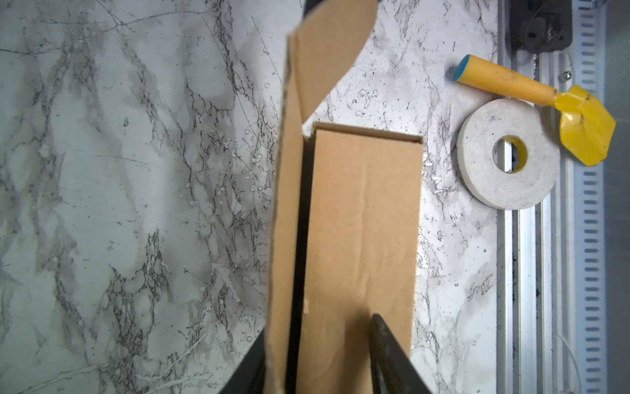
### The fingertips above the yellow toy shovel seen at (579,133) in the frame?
No.

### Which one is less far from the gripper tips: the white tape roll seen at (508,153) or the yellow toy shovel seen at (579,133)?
The white tape roll is closer.

